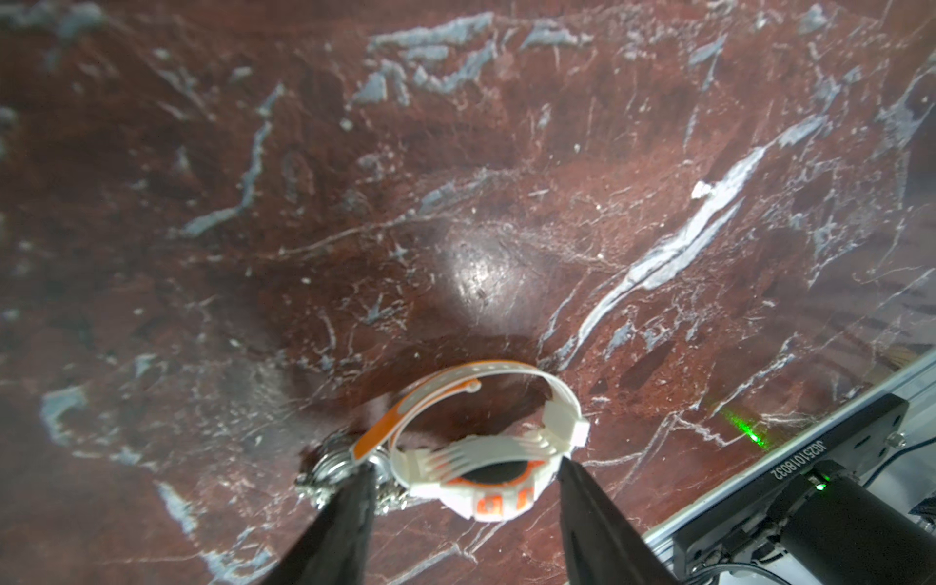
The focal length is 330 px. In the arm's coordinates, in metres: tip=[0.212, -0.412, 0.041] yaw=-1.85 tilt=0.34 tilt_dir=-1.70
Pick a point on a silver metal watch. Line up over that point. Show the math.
Silver metal watch: pixel (329, 471)
Where the gripper would land: (467, 476)
Error right in the picture ≈ -0.039 m
Error up in the picture ≈ -0.009 m
Picture right, in the arm's axes = (cos(yaw), sin(yaw)) = (cos(-1.85), sin(-1.85)) = (-0.276, -0.961)
Picture up, in the arm's axes = (-sin(yaw), cos(yaw)) = (0.961, -0.276)
Move = error right · picture right + error up · picture up = -0.039 · (-0.276, -0.961) + (-0.009) · (0.961, -0.276) = (0.002, 0.040) m
New position = tip + move = (0.212, -0.412) + (0.002, 0.040) = (0.214, -0.372) m
Length of the move = √(0.002² + 0.040²) = 0.040 m
Lined up before moving (within 0.02 m)? 0.040 ≥ 0.02, so no
